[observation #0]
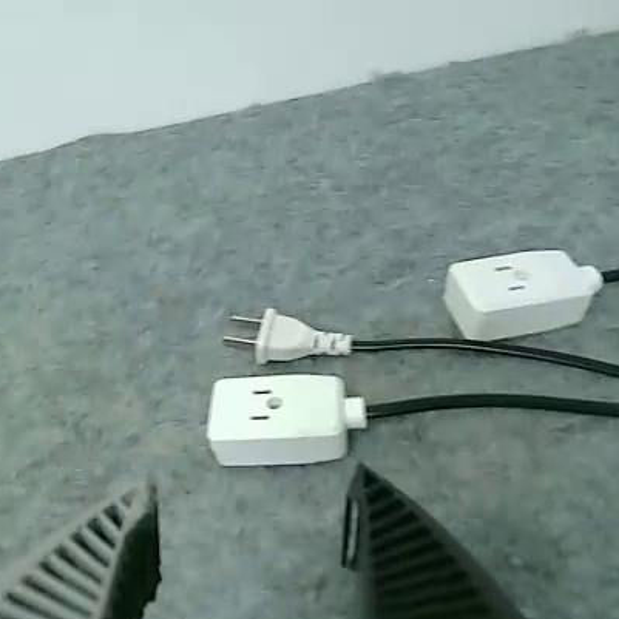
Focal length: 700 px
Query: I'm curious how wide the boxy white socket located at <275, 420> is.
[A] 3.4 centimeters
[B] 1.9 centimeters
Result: [A]
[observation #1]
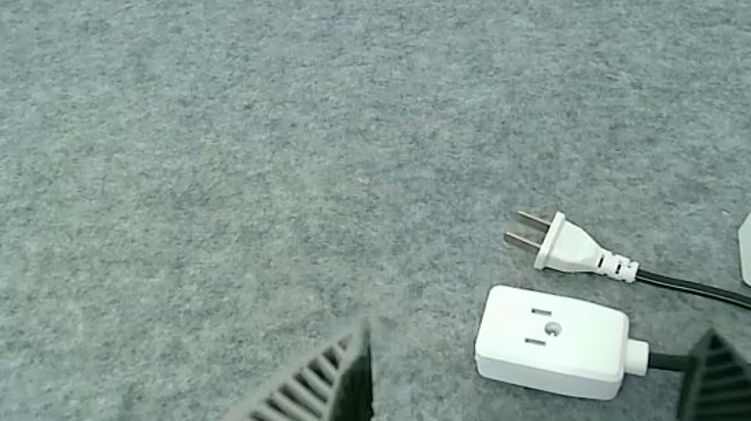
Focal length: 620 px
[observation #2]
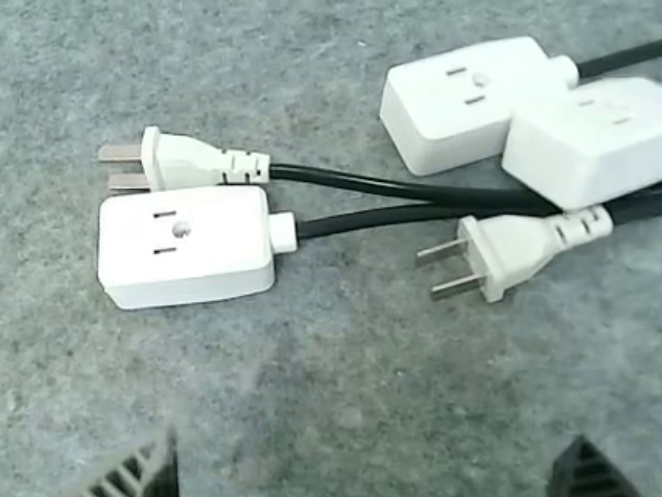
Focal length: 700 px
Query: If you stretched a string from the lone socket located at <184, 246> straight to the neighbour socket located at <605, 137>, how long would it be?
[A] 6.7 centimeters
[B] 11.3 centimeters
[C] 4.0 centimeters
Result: [B]
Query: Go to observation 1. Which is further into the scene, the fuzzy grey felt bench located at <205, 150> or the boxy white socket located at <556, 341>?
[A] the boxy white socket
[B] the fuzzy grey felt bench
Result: [B]
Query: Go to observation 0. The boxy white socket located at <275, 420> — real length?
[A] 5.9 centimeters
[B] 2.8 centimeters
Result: [A]
